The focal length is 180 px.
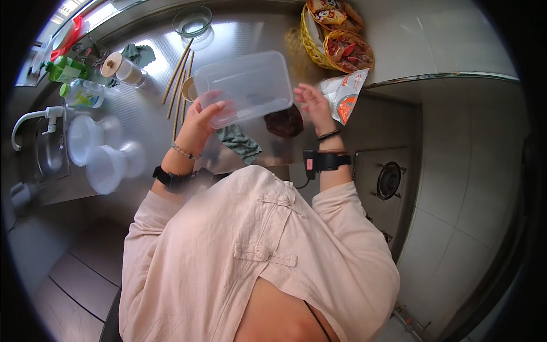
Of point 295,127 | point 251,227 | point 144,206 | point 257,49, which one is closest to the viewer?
point 251,227

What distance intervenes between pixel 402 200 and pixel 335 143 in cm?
68.8

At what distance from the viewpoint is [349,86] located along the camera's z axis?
391mm

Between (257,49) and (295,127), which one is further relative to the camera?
(257,49)

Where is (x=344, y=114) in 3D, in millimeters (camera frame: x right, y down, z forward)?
(200, -167, 410)

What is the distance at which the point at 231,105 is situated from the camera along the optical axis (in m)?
0.319

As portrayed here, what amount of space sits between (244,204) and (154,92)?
456 mm

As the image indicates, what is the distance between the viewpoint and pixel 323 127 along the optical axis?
348mm

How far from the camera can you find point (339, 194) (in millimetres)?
354

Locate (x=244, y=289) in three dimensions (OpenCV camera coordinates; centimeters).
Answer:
(-2.5, 11.8, 15.6)

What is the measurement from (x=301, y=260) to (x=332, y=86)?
47.3 centimetres

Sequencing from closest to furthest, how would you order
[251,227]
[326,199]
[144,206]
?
1. [251,227]
2. [144,206]
3. [326,199]

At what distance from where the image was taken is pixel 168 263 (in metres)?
0.156

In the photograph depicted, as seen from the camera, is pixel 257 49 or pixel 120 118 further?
pixel 257 49

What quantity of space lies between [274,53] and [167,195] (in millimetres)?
320

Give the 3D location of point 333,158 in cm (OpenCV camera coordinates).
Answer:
(14.2, -4.2, 36.0)

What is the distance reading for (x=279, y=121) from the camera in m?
0.497

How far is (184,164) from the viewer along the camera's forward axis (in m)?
0.279

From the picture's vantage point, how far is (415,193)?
0.687 meters

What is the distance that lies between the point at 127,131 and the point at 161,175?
0.316m

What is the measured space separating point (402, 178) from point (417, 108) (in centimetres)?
36.8

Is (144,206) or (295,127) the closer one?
(144,206)

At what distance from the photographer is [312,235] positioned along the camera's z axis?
220 mm
